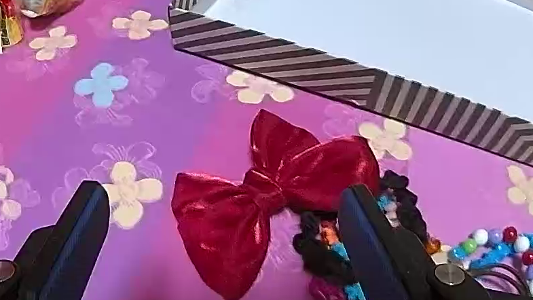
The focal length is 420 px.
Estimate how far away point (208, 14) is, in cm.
33.3
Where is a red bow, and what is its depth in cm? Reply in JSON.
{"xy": [297, 172], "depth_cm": 20.8}
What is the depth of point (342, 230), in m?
0.110
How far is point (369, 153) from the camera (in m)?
0.208
